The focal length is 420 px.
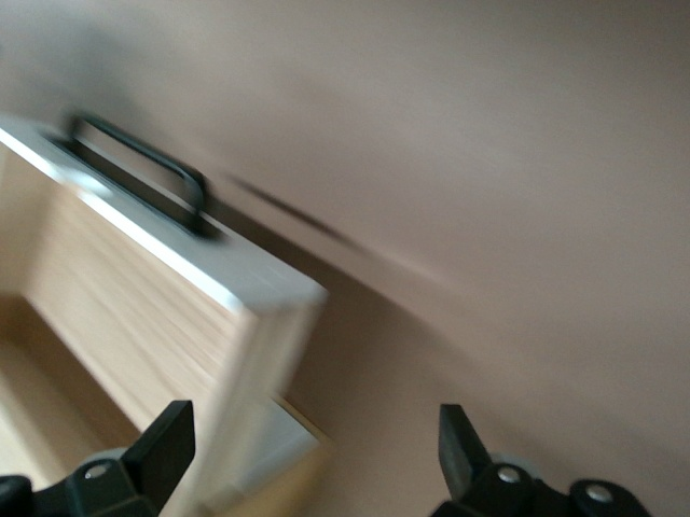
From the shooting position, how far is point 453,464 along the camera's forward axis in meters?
0.129

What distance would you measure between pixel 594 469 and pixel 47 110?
82.0 cm

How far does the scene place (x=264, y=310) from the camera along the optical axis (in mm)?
260

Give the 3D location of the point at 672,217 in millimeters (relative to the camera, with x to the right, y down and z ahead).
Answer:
(203, -27, 259)

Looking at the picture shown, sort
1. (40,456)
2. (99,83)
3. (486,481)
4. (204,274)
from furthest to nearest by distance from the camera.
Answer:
(99,83)
(40,456)
(204,274)
(486,481)

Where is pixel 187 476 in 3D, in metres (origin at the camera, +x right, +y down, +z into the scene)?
(-0.105, 0.142, 0.271)

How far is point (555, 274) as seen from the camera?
293mm

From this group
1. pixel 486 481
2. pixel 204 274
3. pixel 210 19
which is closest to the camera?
pixel 486 481

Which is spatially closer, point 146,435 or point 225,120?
point 146,435

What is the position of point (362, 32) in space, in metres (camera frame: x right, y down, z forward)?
(0.013, -0.200, 0.364)

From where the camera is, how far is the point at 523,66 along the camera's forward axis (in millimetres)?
299

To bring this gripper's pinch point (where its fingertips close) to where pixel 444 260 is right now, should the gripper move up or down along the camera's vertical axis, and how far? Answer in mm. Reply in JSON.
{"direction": "up", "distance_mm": 60}

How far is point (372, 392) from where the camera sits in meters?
0.371

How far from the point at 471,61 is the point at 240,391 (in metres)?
0.294

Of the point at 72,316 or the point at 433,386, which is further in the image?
the point at 72,316

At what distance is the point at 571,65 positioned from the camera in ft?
0.931

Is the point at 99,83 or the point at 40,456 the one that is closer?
the point at 40,456

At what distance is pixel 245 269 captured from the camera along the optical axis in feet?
0.958

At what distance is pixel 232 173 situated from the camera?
0.448 m

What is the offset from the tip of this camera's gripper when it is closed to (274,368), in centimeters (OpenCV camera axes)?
(-4.3, 2.0, 14.1)

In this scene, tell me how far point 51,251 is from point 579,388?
1.633ft

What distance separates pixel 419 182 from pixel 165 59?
0.366 m

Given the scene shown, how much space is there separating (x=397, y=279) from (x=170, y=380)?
7.95 inches

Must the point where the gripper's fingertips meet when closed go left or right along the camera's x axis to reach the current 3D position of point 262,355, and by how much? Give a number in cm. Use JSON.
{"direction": "left", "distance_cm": 4.6}

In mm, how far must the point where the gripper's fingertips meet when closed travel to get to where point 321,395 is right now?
244

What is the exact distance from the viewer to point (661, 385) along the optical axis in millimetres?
265

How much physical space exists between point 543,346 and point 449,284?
3.20 inches
